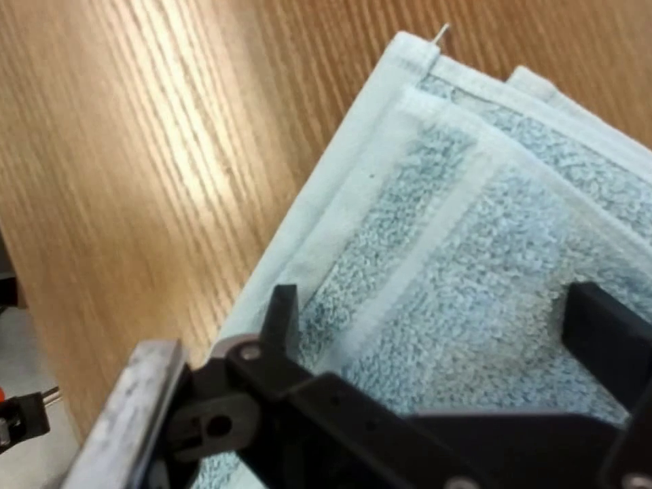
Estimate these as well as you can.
| the towel seen at column 494, row 223 depth from viewpoint (inches) | 6.0 |
| pixel column 610, row 54 distance from viewpoint (inches) | 6.3 |
| front-most of pixel column 603, row 268, pixel column 79, row 79 | pixel column 603, row 268 |
| farther from camera (pixel column 214, row 266 vs pixel column 576, row 265) | pixel column 214, row 266 |
| measured distance pixel column 610, row 54 to the towel seen at column 494, row 223 (inches) | 2.7 |
| pixel column 59, row 262 depth value (inches) | 7.6 |
